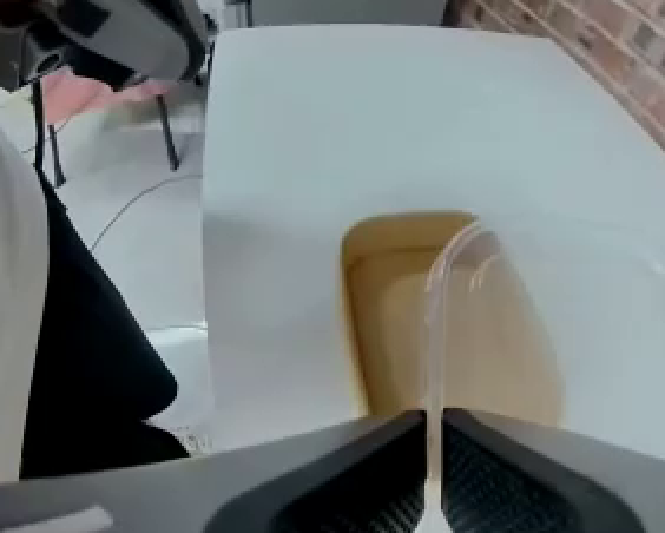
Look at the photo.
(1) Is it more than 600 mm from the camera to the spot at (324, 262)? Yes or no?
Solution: no
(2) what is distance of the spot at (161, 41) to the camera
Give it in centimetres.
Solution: 17.6 cm
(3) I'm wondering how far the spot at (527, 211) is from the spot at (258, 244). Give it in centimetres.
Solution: 24.9 cm
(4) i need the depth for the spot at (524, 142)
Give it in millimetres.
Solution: 356 mm
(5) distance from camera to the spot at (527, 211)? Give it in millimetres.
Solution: 306 mm
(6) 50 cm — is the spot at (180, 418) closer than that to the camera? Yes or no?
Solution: no
